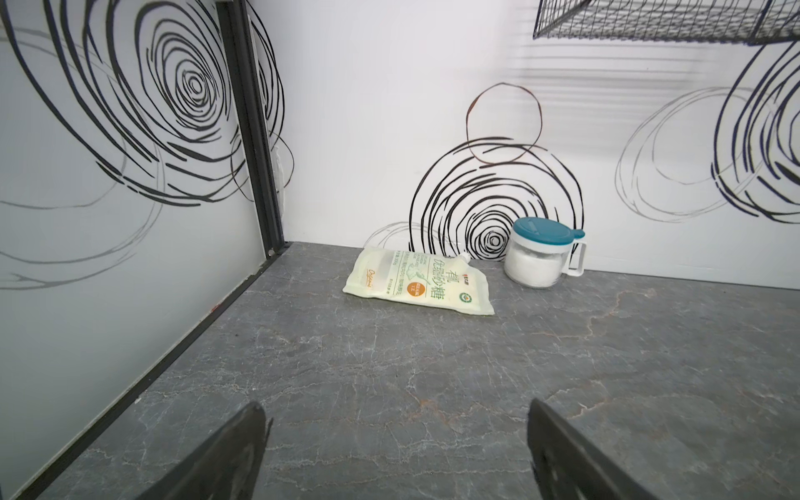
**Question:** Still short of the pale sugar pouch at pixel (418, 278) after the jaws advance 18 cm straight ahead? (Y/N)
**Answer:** Y.

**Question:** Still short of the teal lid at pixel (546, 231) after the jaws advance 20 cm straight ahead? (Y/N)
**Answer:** Y.

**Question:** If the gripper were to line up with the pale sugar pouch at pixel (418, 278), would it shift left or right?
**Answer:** right

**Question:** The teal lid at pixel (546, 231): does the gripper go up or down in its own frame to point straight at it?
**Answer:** down

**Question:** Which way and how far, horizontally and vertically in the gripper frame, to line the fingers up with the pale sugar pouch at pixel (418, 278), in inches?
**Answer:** 1.4 right, 5.0 down

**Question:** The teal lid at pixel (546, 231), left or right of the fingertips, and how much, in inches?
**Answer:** 8.7 right

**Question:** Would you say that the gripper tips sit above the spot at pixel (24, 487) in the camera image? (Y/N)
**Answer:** Y.

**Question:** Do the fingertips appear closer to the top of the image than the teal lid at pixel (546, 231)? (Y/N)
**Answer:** N.

